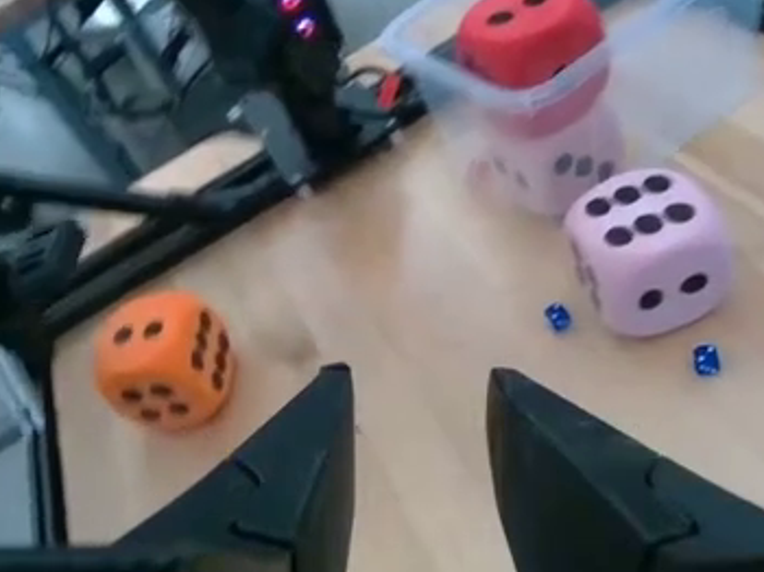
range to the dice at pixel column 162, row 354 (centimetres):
51.2
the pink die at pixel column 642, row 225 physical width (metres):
0.085
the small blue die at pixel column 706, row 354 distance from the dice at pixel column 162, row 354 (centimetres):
36.3
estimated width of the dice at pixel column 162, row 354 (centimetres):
10.7
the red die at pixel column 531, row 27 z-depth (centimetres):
45.7
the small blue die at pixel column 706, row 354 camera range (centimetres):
43.2
